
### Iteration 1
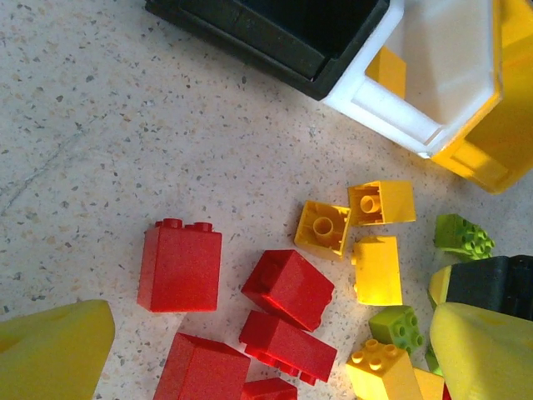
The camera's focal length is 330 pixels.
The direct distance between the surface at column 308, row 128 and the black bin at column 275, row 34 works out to 7.7 cm.

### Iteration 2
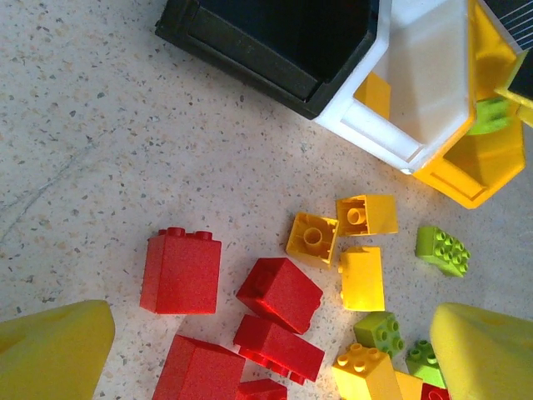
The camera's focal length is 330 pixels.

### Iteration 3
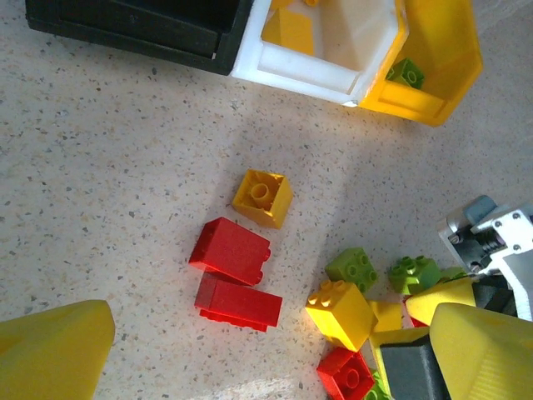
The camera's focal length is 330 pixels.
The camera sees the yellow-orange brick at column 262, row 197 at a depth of 23.2 cm.

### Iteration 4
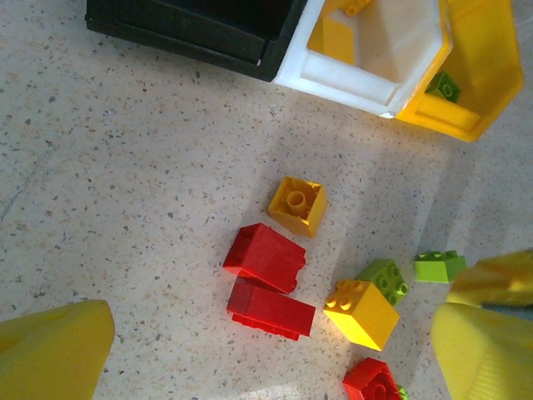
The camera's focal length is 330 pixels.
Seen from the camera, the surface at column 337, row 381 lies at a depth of 24.7 cm.
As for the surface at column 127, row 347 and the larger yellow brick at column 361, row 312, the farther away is the larger yellow brick at column 361, row 312.

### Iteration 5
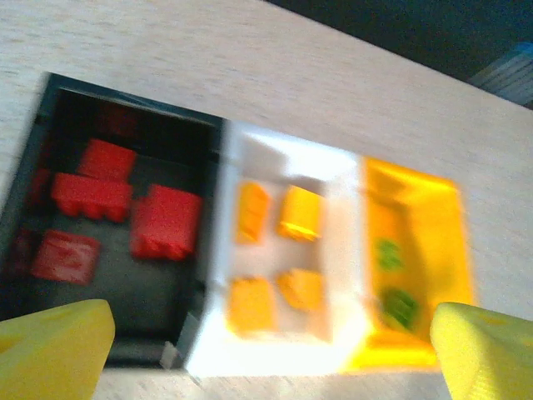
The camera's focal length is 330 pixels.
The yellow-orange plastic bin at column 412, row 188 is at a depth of 32.0 cm.

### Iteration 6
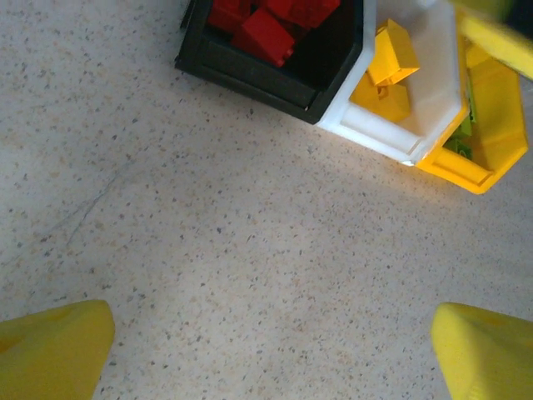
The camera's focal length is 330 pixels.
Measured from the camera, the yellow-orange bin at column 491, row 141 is 37.2 cm away.
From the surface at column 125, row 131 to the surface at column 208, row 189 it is 6.9 cm.
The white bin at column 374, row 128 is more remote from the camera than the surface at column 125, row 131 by 6.7 cm.
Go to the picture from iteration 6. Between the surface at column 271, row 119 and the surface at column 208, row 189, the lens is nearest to the surface at column 208, row 189.
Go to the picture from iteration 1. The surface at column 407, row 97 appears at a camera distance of 30.2 cm.
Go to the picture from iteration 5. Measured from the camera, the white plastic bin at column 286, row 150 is 26.7 cm away.
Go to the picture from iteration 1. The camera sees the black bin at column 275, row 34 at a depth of 18.8 cm.
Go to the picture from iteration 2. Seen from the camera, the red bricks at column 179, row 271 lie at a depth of 16.2 cm.
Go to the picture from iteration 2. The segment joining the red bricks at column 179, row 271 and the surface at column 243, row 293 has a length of 5.9 cm.
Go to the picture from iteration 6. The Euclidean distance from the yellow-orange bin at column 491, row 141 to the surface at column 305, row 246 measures 27.0 cm.
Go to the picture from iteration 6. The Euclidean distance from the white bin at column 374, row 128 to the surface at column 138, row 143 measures 19.7 cm.
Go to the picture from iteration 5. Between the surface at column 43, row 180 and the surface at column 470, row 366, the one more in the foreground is the surface at column 470, row 366.
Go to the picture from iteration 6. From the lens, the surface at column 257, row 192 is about 26.1 cm away.
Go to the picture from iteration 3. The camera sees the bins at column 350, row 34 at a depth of 28.7 cm.
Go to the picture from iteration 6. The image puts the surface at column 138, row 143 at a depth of 22.2 cm.
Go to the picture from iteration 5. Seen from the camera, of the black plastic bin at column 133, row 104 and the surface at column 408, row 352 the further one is the surface at column 408, row 352.
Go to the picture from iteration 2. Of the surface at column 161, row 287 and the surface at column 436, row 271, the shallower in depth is the surface at column 161, row 287.
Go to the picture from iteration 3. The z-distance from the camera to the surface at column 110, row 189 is 20.5 cm.
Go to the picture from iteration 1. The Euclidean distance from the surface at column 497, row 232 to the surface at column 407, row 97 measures 21.4 cm.
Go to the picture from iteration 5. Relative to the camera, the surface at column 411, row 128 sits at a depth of 44.3 cm.
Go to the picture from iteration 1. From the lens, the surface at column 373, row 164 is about 28.0 cm away.
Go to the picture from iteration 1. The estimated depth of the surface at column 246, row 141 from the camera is 21.6 cm.
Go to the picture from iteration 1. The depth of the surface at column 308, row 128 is 24.6 cm.
